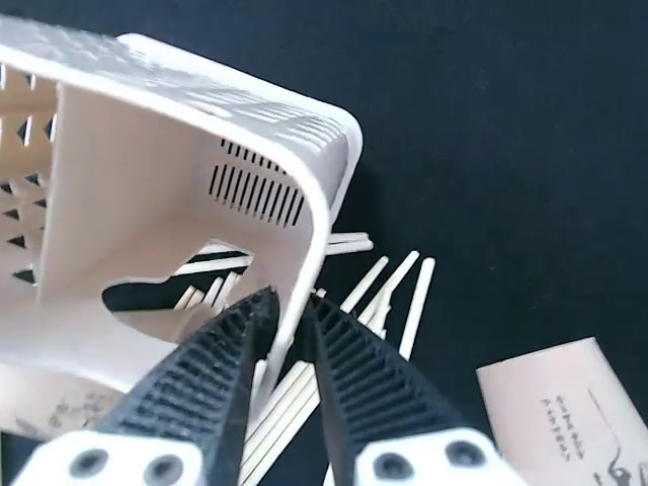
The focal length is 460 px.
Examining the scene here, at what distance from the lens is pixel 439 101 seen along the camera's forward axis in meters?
0.266

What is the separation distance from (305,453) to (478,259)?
0.136 meters

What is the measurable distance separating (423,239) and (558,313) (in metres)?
0.079

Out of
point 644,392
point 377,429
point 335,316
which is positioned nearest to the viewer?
point 377,429

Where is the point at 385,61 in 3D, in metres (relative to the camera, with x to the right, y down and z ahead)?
(0.040, -0.104, 0.273)

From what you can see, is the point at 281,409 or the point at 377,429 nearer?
the point at 377,429

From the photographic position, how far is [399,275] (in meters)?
0.249

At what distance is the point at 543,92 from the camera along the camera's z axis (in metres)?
0.264

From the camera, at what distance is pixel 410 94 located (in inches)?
10.56

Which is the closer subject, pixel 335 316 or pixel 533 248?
pixel 335 316

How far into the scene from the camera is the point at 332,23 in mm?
280

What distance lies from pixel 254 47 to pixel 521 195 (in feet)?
0.586

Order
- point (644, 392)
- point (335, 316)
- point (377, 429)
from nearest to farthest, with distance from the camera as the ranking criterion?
1. point (377, 429)
2. point (335, 316)
3. point (644, 392)

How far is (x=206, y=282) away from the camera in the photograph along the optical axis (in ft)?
0.833

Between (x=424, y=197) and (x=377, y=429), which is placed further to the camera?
(x=424, y=197)

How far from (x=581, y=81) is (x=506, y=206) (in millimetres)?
86

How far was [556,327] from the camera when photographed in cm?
24.1

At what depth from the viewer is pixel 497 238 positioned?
0.823ft

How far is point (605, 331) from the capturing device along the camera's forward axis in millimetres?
239

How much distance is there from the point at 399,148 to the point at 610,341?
150 millimetres

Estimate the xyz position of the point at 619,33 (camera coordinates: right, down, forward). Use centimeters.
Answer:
(17.6, -11.8, 26.8)

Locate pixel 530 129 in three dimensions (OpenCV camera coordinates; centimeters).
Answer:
(11.9, -6.0, 26.0)

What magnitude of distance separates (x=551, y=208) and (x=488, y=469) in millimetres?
210
